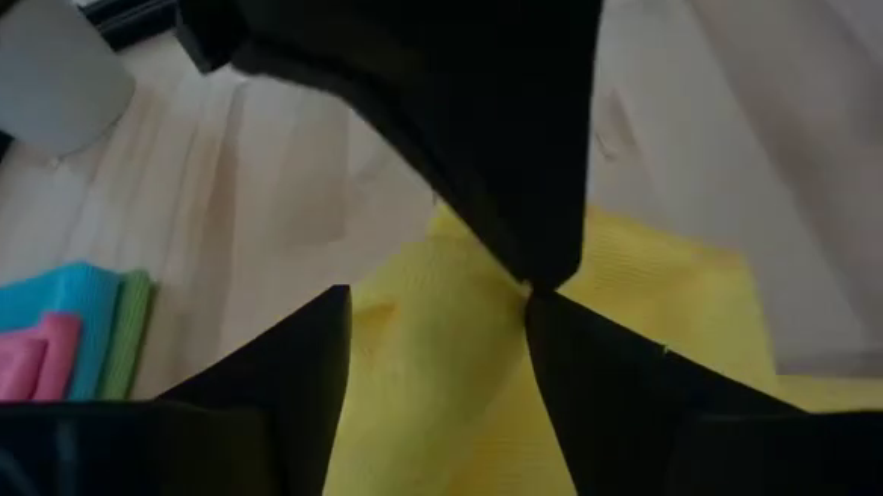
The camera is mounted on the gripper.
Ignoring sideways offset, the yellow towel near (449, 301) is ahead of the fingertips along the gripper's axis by 0.6 centimetres.
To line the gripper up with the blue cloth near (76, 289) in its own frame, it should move 16.8 centimetres left and 5.2 centimetres down.
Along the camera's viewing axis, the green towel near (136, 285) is 24.1 centimetres out.
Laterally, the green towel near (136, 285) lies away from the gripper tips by 14.3 centimetres left.
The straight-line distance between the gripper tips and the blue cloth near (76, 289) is 20.9 centimetres.
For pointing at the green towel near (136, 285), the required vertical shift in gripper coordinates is down.
